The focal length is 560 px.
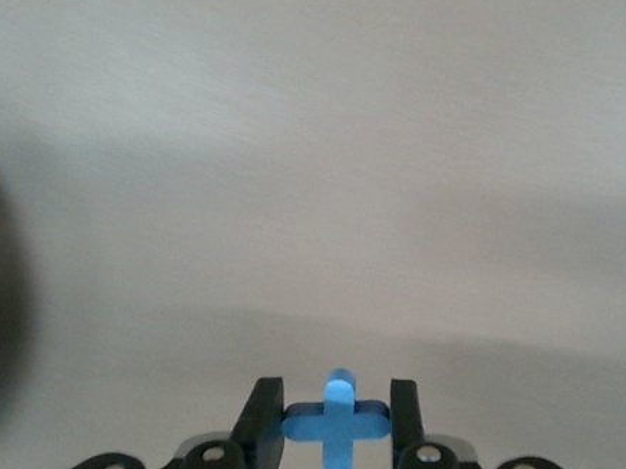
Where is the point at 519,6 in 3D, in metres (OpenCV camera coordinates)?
(0.078, -0.087, 0.202)

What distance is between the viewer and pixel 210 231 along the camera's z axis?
9.44 inches

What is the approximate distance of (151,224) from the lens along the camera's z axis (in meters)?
0.244

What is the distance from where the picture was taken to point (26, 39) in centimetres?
24.3

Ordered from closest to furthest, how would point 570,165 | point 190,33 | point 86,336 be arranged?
point 570,165 < point 190,33 < point 86,336

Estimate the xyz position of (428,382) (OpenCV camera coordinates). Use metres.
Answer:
(0.049, 0.062, 0.231)

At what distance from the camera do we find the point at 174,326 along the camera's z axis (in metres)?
0.249

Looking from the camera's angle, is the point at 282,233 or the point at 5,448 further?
the point at 5,448

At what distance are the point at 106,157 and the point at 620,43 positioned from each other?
0.212 metres

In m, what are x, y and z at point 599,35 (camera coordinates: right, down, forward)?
(0.108, -0.075, 0.198)

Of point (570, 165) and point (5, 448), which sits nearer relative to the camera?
point (570, 165)

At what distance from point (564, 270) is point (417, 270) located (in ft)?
0.193

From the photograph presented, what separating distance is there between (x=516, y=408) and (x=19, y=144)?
0.784 ft

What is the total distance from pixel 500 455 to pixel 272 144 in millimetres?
161

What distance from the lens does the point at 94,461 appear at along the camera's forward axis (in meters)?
0.117

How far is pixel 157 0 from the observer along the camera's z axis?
23.0cm

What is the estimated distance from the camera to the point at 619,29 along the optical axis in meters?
0.196

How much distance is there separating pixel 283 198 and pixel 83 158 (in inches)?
3.47

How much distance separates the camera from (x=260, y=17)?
0.223m

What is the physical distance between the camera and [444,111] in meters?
0.214

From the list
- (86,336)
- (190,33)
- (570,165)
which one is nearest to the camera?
(570,165)

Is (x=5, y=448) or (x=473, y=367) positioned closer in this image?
(x=473, y=367)

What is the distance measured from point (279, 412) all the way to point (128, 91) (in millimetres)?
152
